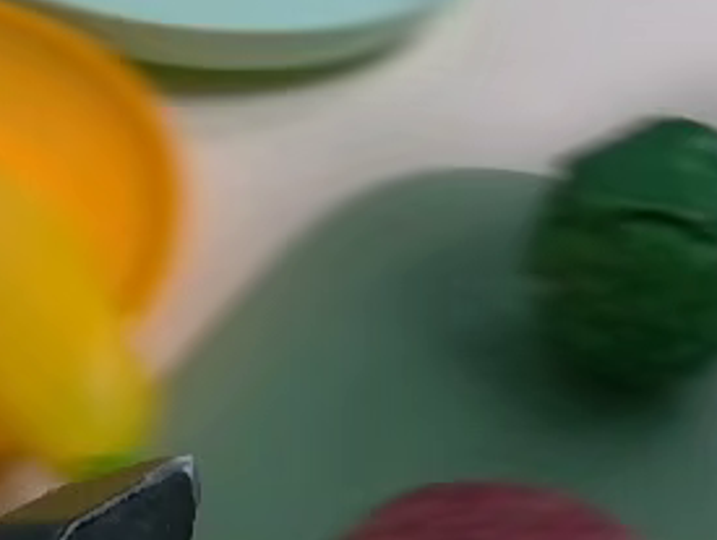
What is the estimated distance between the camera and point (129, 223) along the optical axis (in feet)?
0.87

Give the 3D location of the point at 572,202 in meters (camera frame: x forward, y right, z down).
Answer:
(0.219, 0.045, -0.014)

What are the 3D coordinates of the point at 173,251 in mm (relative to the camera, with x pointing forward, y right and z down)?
(249, -43, -4)

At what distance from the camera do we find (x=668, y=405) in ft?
0.77

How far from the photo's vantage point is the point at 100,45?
31.5cm

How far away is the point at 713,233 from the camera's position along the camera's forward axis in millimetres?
206

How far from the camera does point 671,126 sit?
219 millimetres

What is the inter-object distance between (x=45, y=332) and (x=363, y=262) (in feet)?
0.32

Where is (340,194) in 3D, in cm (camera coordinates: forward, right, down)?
(29.2, -0.5, -2.0)

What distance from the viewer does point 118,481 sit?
91mm

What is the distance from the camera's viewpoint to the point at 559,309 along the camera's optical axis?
0.731 feet

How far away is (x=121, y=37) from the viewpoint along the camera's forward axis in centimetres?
31.2

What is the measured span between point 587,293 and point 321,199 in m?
0.10

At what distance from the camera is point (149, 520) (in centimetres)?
8.9
